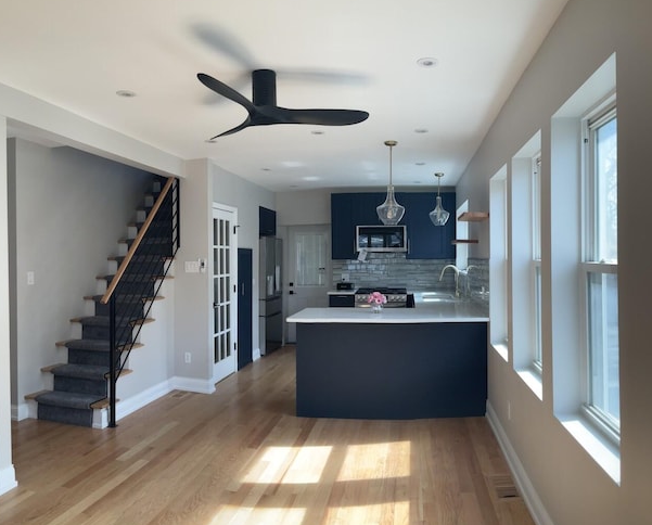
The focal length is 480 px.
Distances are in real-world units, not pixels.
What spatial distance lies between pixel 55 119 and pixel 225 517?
2.87m

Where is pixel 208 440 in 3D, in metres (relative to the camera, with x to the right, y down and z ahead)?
(-0.92, 1.40, 3.75)

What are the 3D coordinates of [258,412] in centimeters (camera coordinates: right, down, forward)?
(-62, 139, 441)

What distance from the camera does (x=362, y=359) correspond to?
13.8 feet

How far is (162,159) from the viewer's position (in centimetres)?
477

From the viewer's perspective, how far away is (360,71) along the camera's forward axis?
280 centimetres

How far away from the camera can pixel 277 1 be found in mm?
2035

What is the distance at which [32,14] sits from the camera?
2.17m

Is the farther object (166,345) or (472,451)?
(166,345)

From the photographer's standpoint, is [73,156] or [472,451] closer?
[472,451]

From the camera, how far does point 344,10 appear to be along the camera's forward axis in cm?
211

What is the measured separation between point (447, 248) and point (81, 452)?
5455 mm

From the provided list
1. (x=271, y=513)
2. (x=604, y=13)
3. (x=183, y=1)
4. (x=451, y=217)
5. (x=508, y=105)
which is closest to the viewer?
(x=604, y=13)

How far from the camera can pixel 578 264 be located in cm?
222

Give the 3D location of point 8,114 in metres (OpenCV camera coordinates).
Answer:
(-2.00, -0.93, 3.02)

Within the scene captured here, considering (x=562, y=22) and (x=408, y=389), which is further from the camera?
(x=408, y=389)

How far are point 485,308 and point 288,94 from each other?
2601mm

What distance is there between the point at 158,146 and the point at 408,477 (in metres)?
3.64

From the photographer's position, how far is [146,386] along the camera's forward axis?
4825 mm

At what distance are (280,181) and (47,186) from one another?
9.63ft

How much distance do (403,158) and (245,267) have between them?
8.41 feet

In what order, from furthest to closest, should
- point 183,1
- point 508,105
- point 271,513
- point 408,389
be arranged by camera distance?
point 408,389 > point 508,105 > point 271,513 > point 183,1

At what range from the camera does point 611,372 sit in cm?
199
